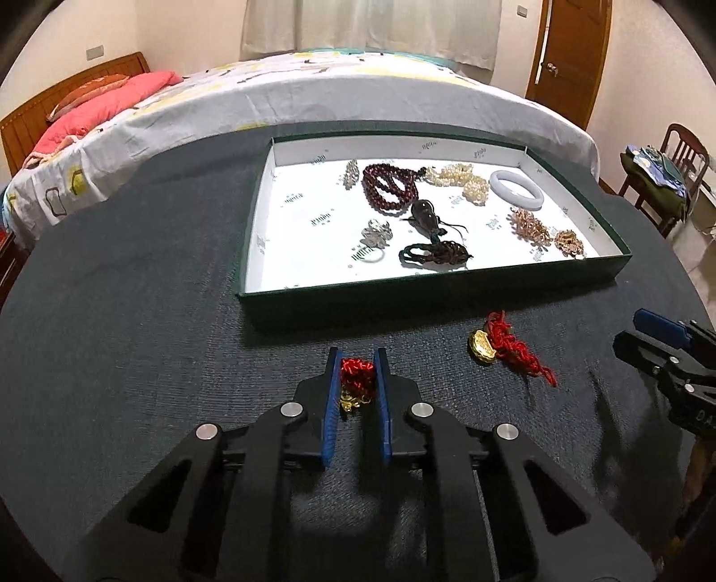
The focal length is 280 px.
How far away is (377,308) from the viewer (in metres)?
0.145

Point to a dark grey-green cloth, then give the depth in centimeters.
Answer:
[134,314], 14.8 centimeters

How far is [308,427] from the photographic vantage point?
7.3cm

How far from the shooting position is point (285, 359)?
0.138 meters

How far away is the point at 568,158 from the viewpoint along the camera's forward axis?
0.465 meters

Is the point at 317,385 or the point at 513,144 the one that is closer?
the point at 317,385

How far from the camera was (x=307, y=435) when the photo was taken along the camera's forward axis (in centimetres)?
7.0

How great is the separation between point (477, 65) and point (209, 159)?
6.340 feet

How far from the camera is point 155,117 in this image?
37.8cm

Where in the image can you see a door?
[568,58]

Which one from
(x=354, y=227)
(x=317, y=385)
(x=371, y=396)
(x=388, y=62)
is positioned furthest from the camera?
(x=388, y=62)

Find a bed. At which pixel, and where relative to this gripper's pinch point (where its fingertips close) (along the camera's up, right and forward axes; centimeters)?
(313, 90), offset (39.4, -8.0, 26.9)

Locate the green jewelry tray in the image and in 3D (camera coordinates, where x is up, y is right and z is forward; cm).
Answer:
(313, 309), at (-1.0, -2.2, 13.6)

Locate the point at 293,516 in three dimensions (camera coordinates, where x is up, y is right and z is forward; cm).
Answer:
(-9.9, -2.8, 8.8)

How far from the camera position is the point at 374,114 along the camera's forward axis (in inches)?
16.92

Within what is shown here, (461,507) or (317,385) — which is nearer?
(461,507)

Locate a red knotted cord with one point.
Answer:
(355,381)

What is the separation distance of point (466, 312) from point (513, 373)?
0.049m

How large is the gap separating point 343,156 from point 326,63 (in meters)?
0.669

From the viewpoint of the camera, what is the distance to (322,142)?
0.855ft

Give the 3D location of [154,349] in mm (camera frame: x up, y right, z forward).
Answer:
(-37, -126, 134)

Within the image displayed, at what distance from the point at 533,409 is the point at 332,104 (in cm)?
51.7
